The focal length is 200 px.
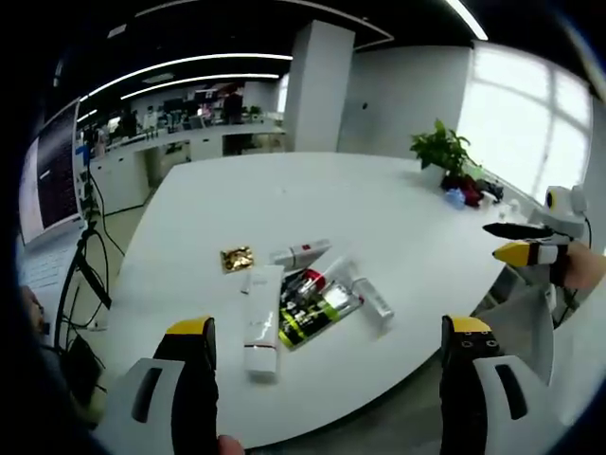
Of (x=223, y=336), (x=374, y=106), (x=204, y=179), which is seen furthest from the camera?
(x=374, y=106)

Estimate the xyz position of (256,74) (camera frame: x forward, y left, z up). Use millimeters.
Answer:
(4175, 1894, 4577)

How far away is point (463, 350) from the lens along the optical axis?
0.207 feet

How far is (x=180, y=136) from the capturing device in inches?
72.18

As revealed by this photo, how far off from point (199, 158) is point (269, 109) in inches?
167.30

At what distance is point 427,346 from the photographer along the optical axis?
24.9cm

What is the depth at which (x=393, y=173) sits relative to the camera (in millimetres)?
1040

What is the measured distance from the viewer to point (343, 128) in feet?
10.88

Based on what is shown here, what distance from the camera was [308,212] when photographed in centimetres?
54.3

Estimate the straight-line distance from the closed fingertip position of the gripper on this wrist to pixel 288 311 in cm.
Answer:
17.9

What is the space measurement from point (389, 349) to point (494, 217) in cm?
105.0

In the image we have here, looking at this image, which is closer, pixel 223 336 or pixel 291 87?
pixel 223 336

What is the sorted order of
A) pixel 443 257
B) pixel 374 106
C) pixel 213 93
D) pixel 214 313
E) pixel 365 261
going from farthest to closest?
pixel 213 93
pixel 374 106
pixel 443 257
pixel 365 261
pixel 214 313

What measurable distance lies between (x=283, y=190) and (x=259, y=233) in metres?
0.26

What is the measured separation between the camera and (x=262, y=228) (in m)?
0.46

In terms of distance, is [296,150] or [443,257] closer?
[443,257]

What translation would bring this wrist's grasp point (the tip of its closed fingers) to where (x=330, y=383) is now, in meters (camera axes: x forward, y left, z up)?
(0.077, -0.014, -0.137)

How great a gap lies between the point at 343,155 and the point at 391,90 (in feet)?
6.88

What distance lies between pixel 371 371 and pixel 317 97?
2.94 metres

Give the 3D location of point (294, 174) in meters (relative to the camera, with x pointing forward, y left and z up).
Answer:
(0.794, 0.115, 0.242)

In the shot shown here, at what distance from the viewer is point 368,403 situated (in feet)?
0.60

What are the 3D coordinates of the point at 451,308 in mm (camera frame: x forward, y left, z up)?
(313, -252, -145)

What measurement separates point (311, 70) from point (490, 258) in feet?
9.18

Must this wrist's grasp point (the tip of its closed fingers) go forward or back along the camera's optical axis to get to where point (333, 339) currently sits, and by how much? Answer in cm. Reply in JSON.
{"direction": "forward", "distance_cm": 13.3}

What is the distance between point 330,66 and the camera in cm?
205.3

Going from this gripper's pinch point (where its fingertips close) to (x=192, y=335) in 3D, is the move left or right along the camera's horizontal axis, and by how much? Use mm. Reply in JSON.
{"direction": "left", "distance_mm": 65}
